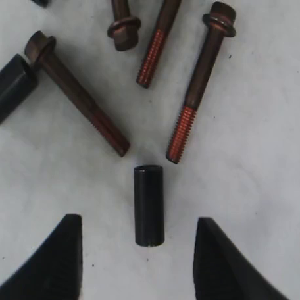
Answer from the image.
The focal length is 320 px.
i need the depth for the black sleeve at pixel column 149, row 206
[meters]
around 0.165 meters

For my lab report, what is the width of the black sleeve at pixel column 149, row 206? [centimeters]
around 1.5 centimeters

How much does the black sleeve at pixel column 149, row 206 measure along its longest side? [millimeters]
around 42 millimeters

